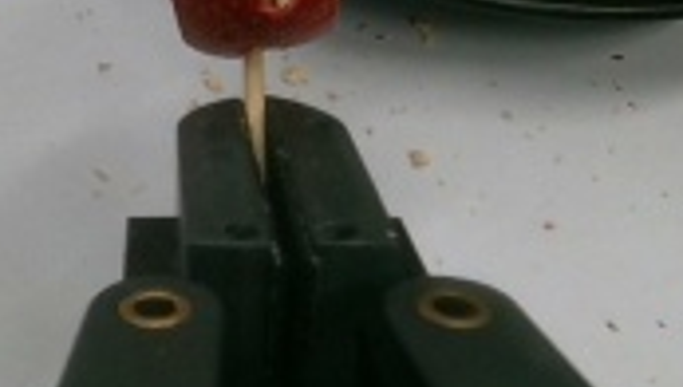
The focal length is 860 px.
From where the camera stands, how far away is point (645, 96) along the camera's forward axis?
0.201 metres

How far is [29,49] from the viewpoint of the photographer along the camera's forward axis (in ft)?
0.538

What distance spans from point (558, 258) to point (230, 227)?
10.3cm

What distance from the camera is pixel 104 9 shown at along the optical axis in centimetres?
17.5

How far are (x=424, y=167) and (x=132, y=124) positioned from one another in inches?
2.27

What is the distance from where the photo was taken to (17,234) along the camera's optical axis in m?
0.142

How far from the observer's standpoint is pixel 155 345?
2.64 inches

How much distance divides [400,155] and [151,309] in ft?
0.349

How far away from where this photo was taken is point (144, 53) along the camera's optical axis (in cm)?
17.2

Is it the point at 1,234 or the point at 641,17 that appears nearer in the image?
the point at 1,234

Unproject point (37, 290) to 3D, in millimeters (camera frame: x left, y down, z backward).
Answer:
(51, 16, -138)

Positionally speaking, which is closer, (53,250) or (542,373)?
(542,373)

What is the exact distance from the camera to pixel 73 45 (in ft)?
0.549

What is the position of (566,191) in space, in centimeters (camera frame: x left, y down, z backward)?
(-4.3, -0.1, -18.1)

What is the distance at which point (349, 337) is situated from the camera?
80 millimetres

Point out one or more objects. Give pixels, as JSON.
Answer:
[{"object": "thin wooden skewer", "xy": [250, 73]}]

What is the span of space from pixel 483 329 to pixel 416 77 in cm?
12.0

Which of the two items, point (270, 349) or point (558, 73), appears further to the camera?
point (558, 73)
